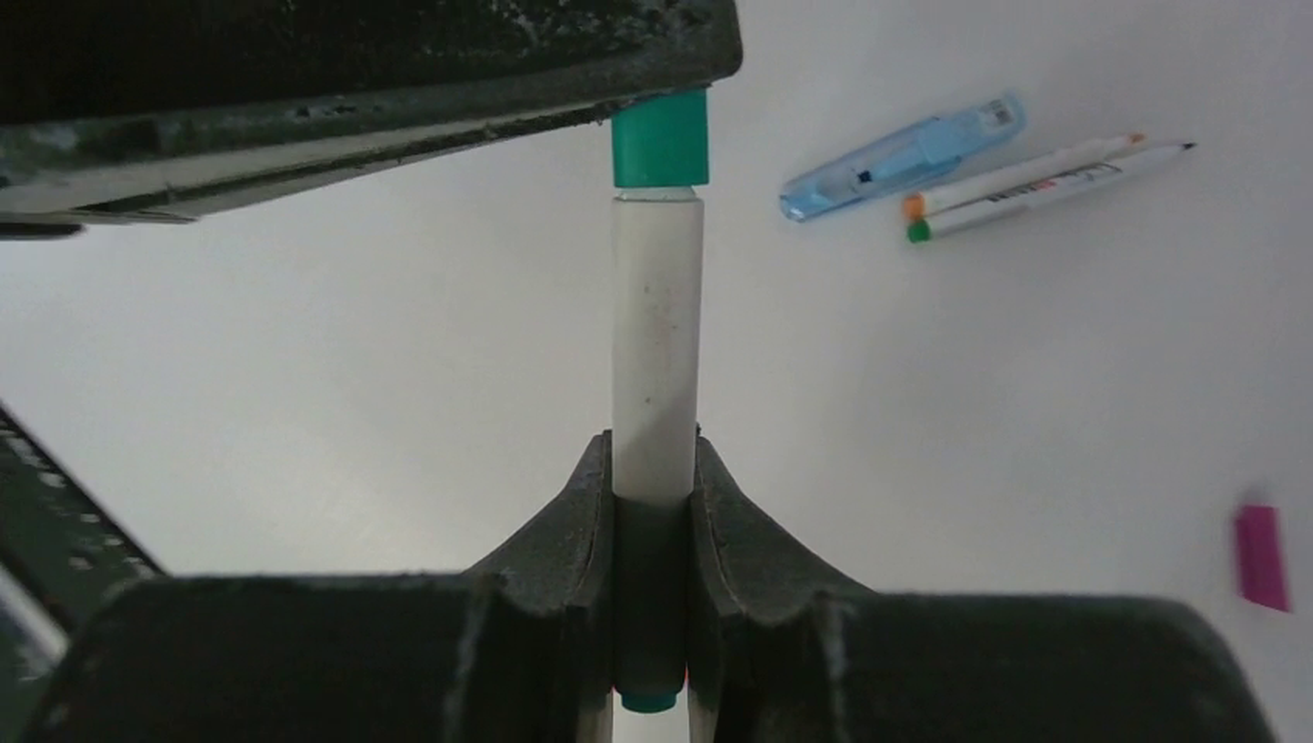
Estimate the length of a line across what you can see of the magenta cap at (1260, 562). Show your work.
Real size ≈ 3.9 cm
Edges: (1252, 505), (1266, 605)
Apparent size = √((1266 - 1252)² + (605 - 505)²) = 101 px
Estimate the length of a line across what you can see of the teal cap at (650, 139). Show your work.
Real size ≈ 1.4 cm
Edges: (611, 141), (707, 138)
Apparent size = √((707 - 611)² + (141 - 138)²) = 96 px
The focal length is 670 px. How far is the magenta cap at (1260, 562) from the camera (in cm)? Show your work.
Depth = focal length × real size / apparent size = 670 × 3.9 / 101 = 25.9 cm
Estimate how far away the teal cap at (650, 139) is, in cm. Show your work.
Depth = focal length × real size / apparent size = 670 × 1.4 / 96 = 9.8 cm
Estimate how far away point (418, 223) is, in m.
0.337
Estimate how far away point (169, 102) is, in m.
0.067
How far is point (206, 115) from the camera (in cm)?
6.9
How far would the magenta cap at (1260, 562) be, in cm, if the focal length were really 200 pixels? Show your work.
Depth = focal length × real size / apparent size = 200 × 3.9 / 101 = 7.7 cm
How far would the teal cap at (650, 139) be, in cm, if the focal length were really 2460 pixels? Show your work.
Depth = focal length × real size / apparent size = 2460 × 1.4 / 96 = 35.9 cm
